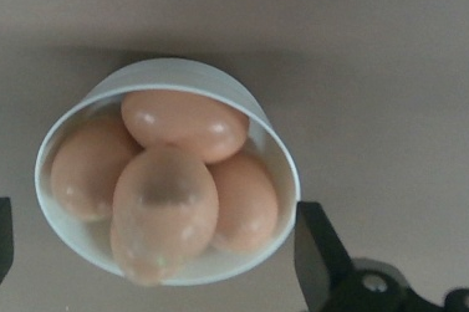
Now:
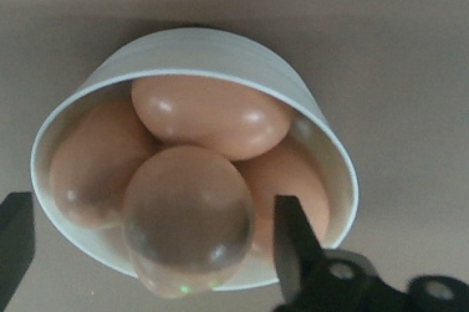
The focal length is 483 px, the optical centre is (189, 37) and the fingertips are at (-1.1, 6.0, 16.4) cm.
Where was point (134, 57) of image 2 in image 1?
[125, 78]
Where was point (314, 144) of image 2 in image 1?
[266, 155]
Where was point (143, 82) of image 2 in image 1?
[132, 97]
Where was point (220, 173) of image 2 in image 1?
[193, 168]
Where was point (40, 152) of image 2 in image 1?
[44, 155]
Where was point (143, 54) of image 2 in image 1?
[132, 76]
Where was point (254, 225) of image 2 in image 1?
[219, 217]
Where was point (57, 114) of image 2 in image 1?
[60, 124]
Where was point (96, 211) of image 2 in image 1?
[89, 204]
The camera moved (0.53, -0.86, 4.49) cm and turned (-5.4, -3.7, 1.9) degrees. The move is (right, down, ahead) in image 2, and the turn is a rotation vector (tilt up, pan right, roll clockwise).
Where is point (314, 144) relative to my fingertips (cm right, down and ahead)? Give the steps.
In image 1: (266, 155)
Lens distortion: small
Without the rotation = (266, 155) rotated by (5.4, 3.7, -1.9) degrees = (300, 106)
Shift in y = 106 - 144 = -38 px
Pixels from centre = 106 - 37 = 69 px
Depth = (focal length × move down - pixels from centre × move ahead) / shift = (483 × (-0.86) - 69 × 4.49) / (-38) = (-415.38 - 309.81) / (-38) = -725.19 / (-38) = 19.1 cm
Right of the camera = (x - centre x) × depth / focal length = (314 - 189) × 19.1 / 483 = 4.9 cm
Down from the camera = (y - centre y) × depth / focal length = (144 - 37) × 19.1 / 483 = 4.2 cm
From the fingertips = (right, down, depth) - fingertips = (4.9, 4.2, 19.1) - (-1.1, 6.0, 16.4) = (6.0, -1.8, 2.7) cm
Would the fingertips close on that exact spot? no
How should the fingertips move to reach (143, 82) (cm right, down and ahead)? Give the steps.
In image 1: (132, 97)
Lens distortion: small
Without the rotation = (132, 97) rotated by (5.4, 3.7, -1.9) degrees = (165, 52)
Shift in y = 52 - 82 = -30 px
Pixels from centre = 52 - 37 = 15 px
Depth = (focal length × move down - pixels from centre × move ahead) / shift = (483 × (-0.86) - 15 × 4.49) / (-30) = (-415.38 - 67.35) / (-30) = -482.73 / (-30) = 16.1 cm
Right of the camera = (x - centre x) × depth / focal length = (143 - 189) × 16.1 / 483 = -1.5 cm
Down from the camera = (y - centre y) × depth / focal length = (82 - 37) × 16.1 / 483 = 1.5 cm
From the fingertips = (right, down, depth) - fingertips = (-1.5, 1.5, 16.1) - (-1.1, 6.0, 16.4) = (-0.4, -4.5, -0.3) cm
Would the fingertips close on that exact spot? no
